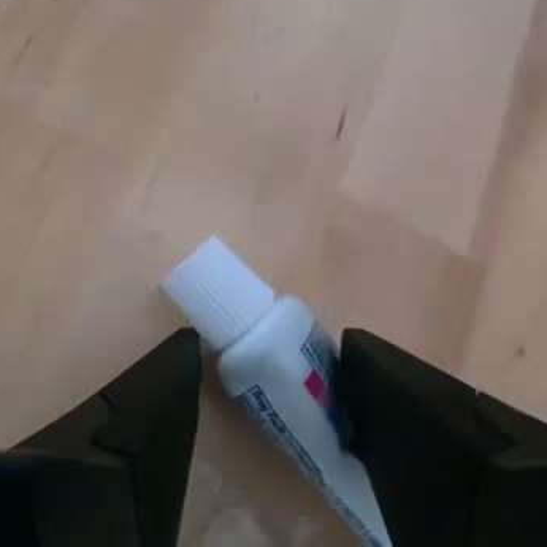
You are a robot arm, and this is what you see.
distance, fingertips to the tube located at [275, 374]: 2 centimeters
